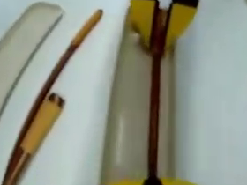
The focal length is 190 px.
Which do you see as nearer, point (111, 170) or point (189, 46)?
point (111, 170)

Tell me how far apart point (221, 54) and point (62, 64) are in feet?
0.57

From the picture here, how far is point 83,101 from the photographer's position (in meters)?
0.15

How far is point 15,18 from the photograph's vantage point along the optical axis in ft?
0.64

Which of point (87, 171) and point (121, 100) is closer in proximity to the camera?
point (87, 171)

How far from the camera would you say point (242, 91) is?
0.555ft

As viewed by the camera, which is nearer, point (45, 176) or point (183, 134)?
point (45, 176)

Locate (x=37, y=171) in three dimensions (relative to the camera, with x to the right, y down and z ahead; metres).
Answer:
(-0.070, 0.060, 0.125)

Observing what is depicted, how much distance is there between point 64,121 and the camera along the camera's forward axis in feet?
0.47

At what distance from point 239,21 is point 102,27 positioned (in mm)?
205

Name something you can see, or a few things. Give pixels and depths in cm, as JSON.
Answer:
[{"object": "long beige case tray", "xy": [128, 126], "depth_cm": 14.5}, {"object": "white table", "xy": [237, 117], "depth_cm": 15.5}]

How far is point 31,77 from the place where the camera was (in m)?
0.16

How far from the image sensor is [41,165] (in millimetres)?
127

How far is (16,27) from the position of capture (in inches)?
7.44

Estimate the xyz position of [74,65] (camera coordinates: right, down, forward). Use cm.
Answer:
(-4.7, -2.5, 16.9)

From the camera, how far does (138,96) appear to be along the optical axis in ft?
0.52

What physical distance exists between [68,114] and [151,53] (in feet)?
0.32

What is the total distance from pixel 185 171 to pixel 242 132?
0.07 m
